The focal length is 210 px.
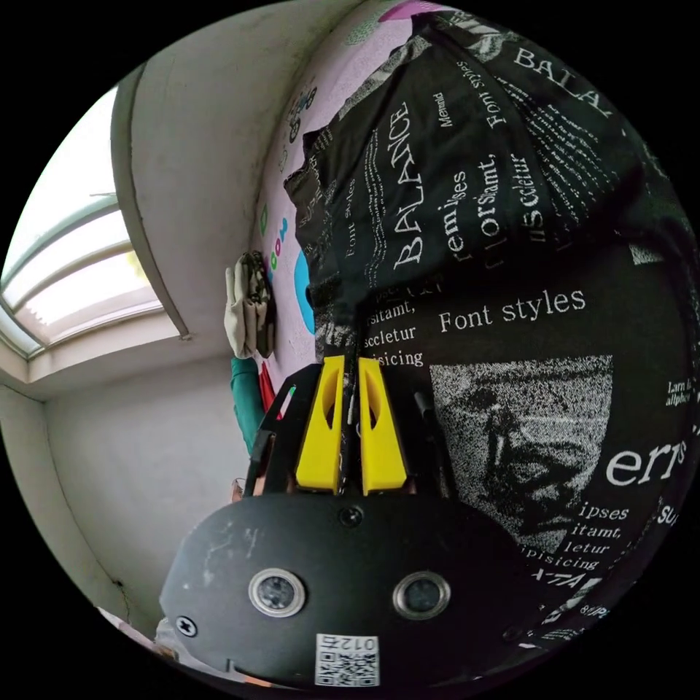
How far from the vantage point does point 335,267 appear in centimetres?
18.8

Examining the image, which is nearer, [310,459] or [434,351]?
[310,459]

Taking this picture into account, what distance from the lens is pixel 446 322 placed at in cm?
12.0

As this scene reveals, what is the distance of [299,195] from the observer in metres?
0.231

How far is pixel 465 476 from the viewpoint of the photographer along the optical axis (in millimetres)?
125

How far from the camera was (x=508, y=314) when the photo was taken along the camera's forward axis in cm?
8.6

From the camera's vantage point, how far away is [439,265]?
0.092m

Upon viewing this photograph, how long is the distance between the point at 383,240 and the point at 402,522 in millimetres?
150

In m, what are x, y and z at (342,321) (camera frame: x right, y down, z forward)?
(-0.006, -0.034, 0.200)

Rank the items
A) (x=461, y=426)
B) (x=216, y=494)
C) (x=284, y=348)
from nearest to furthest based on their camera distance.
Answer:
(x=461, y=426) < (x=284, y=348) < (x=216, y=494)

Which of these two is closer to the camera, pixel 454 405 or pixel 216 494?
pixel 454 405

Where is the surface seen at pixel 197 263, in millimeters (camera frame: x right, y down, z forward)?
(-655, -403, 693)

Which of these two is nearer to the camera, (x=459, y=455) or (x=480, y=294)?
(x=480, y=294)

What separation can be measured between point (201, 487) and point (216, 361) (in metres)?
1.162

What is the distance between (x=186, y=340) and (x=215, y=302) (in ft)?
1.584

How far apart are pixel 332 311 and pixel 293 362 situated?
0.274 m

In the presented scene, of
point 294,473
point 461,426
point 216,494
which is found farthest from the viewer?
point 216,494

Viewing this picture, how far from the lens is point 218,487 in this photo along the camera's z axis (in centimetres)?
134.2

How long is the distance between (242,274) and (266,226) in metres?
0.155

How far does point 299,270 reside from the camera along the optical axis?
328 millimetres

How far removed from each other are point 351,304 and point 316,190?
0.164 meters

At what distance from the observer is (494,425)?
102mm

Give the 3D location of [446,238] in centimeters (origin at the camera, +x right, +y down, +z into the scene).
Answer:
(4.7, -5.7, 8.3)
